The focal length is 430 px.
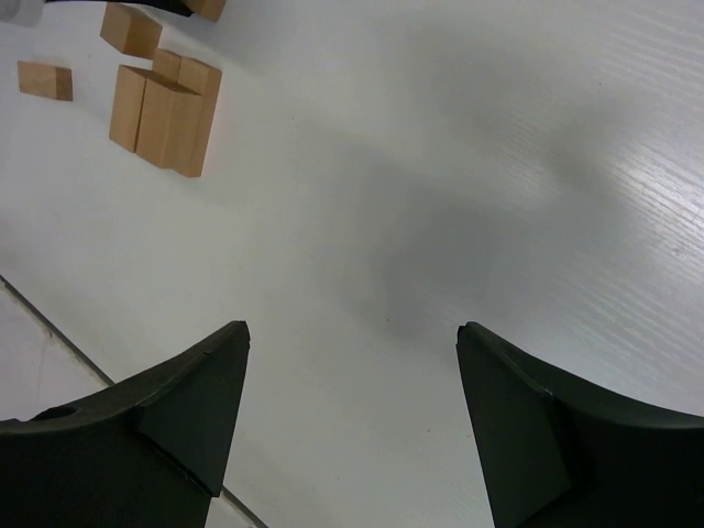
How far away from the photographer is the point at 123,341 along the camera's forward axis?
39.8 centimetres

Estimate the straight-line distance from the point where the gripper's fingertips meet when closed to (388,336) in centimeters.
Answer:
13.0

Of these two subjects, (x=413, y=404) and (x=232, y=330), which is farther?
(x=413, y=404)

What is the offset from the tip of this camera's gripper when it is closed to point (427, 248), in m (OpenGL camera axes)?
(0.042, 0.034, -0.102)

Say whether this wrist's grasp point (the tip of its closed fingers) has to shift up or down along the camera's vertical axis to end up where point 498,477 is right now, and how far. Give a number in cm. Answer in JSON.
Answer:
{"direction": "down", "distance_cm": 3.1}

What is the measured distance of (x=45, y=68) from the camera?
340mm

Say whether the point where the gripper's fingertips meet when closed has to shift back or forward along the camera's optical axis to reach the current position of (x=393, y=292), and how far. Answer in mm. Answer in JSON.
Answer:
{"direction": "forward", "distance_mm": 118}

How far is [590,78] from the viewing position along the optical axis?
7.78 inches

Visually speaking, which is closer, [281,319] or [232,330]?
[232,330]

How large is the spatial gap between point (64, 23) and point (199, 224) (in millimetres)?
196

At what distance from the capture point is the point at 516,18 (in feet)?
0.671

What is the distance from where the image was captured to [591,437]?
0.066 m

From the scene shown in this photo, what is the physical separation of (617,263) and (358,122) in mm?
157

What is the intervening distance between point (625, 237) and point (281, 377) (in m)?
0.240

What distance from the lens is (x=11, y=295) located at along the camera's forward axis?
1.516 feet

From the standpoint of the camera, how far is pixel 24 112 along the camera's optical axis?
384 millimetres

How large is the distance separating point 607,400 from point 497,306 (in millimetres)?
164

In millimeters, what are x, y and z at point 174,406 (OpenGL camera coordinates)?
(-39, -29, -90)

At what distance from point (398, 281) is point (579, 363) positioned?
0.108 meters

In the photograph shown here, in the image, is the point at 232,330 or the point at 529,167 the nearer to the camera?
the point at 232,330

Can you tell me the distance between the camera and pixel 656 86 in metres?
0.188

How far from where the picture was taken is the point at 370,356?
11.21 inches

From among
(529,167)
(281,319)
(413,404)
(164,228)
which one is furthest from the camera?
(164,228)

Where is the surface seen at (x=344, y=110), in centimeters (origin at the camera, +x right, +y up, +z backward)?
(-0.9, 9.3, -25.3)

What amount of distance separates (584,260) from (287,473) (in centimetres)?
27.2

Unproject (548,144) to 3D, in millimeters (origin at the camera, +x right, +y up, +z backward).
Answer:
(92, 61, -211)

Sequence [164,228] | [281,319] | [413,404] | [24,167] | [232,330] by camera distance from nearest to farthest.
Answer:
[232,330], [413,404], [281,319], [164,228], [24,167]
